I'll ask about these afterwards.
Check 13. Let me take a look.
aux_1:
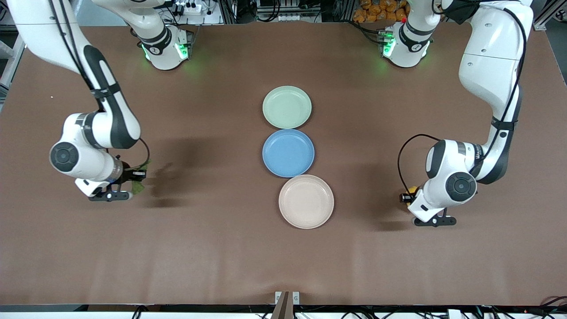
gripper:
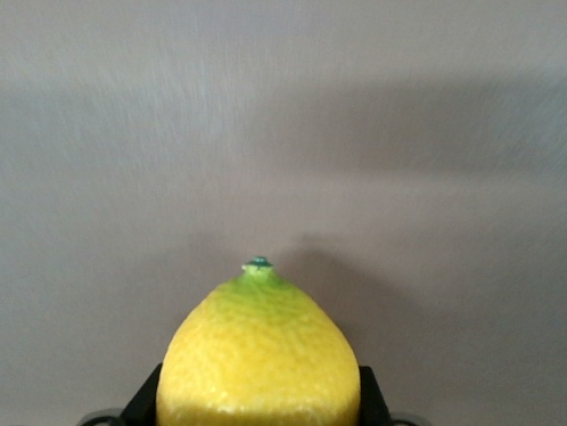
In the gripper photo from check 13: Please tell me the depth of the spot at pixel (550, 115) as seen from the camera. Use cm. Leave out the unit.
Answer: 14.7
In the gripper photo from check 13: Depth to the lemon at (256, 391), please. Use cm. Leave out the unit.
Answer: 10.4
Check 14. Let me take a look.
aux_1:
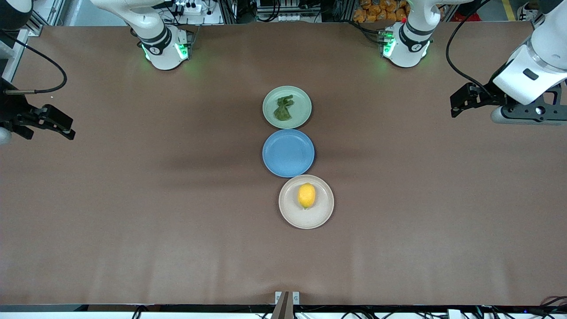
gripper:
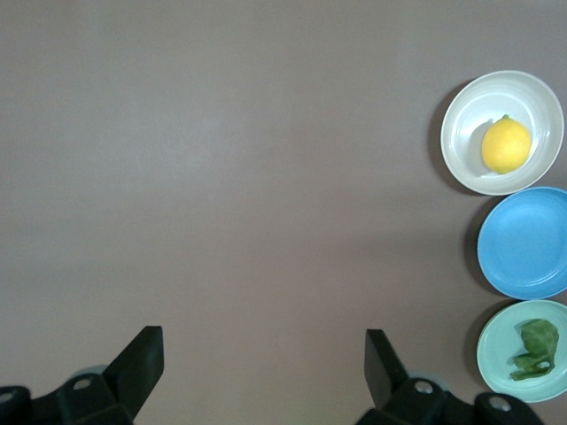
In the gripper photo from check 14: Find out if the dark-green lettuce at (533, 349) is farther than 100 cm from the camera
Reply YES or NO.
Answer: NO.
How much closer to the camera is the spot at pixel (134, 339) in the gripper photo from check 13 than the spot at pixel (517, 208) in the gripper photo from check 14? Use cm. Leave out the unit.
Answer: 40.0
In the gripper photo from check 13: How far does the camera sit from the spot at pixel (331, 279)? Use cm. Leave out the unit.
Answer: 16.9
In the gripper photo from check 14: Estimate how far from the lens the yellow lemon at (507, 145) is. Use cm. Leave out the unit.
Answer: 53.0
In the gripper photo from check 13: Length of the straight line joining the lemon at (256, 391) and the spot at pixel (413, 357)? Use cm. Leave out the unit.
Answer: 9.0
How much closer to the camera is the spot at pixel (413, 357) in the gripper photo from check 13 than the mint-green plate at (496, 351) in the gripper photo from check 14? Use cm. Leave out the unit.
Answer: 45.4
